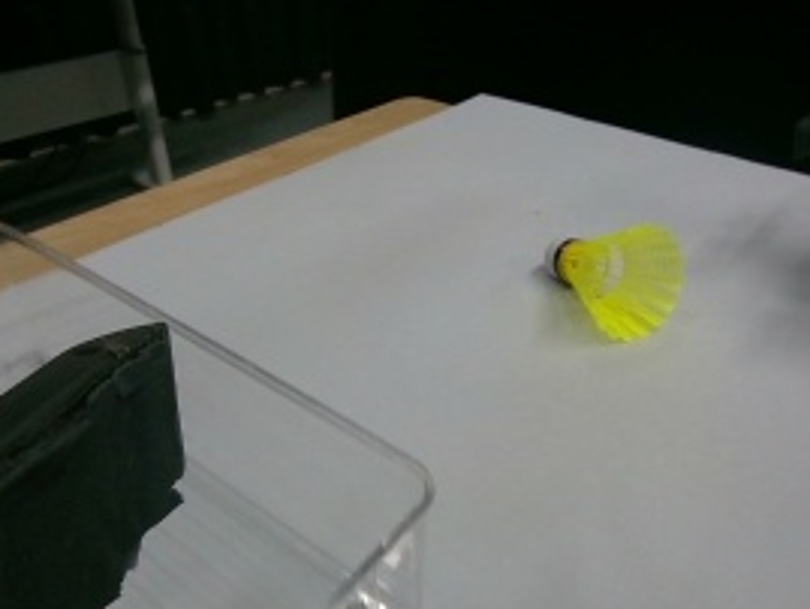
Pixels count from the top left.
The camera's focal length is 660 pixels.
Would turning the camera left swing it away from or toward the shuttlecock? away from
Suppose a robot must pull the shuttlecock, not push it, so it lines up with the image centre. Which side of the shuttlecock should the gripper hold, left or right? left
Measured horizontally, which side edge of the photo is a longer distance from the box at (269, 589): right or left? right
